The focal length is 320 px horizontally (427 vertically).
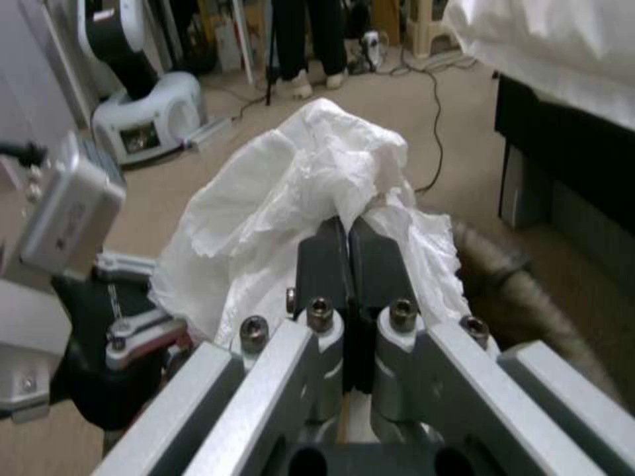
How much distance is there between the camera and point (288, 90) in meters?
1.871

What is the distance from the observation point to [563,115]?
1.885 feet

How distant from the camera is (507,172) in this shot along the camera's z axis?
2.542 ft

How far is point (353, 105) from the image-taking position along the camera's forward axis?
5.223 ft

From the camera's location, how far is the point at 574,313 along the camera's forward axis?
60.2 centimetres
